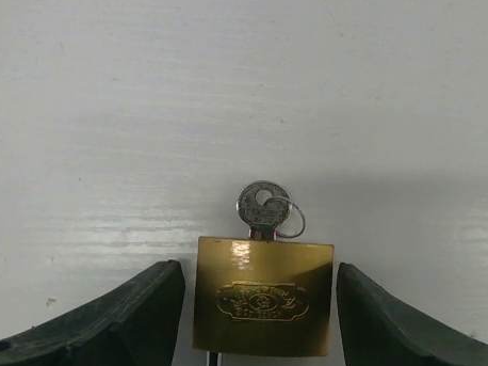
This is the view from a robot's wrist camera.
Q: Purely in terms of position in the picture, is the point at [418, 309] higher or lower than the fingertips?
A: Lower.
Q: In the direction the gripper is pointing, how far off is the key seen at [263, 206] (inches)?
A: 0.8 in.
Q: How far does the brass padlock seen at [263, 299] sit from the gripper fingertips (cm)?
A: 1.2 cm.
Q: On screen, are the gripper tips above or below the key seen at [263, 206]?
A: Below.
